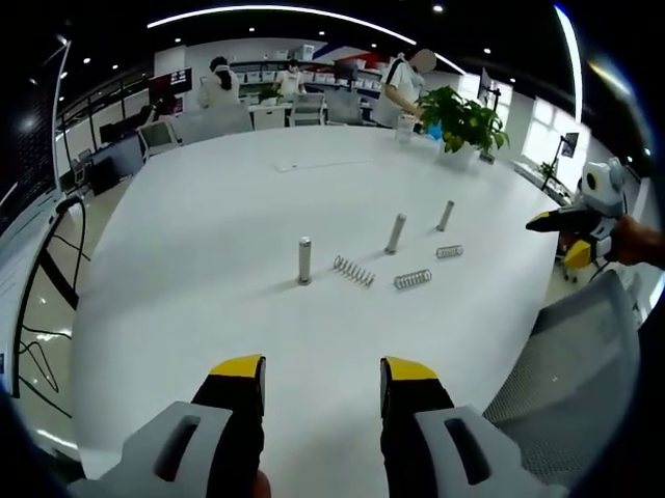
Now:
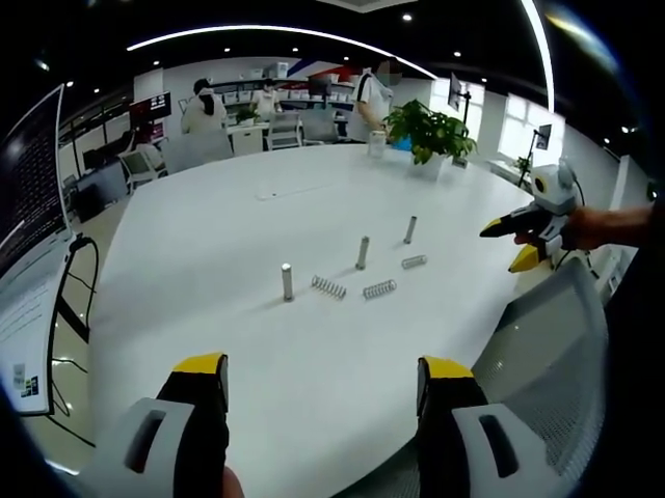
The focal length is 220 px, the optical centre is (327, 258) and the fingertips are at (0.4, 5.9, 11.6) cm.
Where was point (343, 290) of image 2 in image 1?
[371, 276]
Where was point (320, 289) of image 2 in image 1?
[343, 273]
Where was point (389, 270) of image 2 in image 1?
[421, 258]
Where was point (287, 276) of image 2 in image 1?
[305, 252]
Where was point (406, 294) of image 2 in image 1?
[440, 287]
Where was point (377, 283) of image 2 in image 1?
[410, 272]
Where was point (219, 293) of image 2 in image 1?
[225, 268]
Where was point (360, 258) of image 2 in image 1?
[391, 241]
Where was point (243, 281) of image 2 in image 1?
[253, 256]
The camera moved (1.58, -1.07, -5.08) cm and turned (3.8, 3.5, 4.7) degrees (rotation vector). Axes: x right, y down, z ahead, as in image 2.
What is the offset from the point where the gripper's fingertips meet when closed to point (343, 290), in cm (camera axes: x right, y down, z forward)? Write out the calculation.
In image 1: (371, 276)
Lens distortion: small
Corrected for the turn = (371, 276) rotated by (-3.8, -3.5, -4.7) degrees = (359, 287)
Parallax in x = 359 - 343 = 16 px
Pixels from centre = 359 - 327 = 32 px
Depth = (focal length * move right - pixels from centre * move ahead) / parallax = (220 * 1.58 - 32 * (-5.08)) / 16 = (347.6 - (-162.56)) / 16 = 510.16 / 16 = 31.9 cm
Right of the camera = (x - centre x) * depth / focal length = (343 - 327) * 31.9 / 220 = 2.3 cm
Down from the camera = (y - centre y) * depth / focal length = (290 - 258) * 31.9 / 220 = 4.6 cm
Offset = (right, down, depth) - fingertips = (2.3, 4.6, 31.9) - (0.4, 5.9, 11.6) = (1.9, -1.3, 20.3) cm
Is that point where the fingertips would close? no
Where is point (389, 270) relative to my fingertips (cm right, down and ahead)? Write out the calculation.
In image 1: (421, 258)
Lens distortion: too large to triangulate
Depth by eye ≈ 35.9 cm
Right of the camera ≈ 10.4 cm
Down from the camera ≈ 1.9 cm
Offset = (right, down, depth) - fingertips = (10.4, 1.9, 35.9) - (0.4, 5.9, 11.6) = (10.0, -4.0, 24.3) cm
Is that point where the fingertips would close? no
